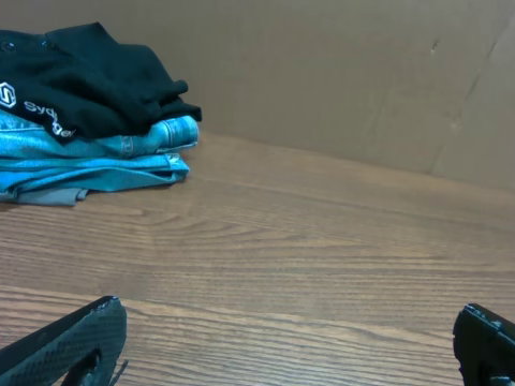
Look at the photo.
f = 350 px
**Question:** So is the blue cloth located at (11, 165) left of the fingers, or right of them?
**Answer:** left

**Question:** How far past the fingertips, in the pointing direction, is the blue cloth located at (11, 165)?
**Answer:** 0.225 m

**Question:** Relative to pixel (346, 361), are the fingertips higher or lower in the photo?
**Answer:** higher

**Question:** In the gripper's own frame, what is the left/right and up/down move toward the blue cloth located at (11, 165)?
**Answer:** 0.259 m left, then 0.044 m down

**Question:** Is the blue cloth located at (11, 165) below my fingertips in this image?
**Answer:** no

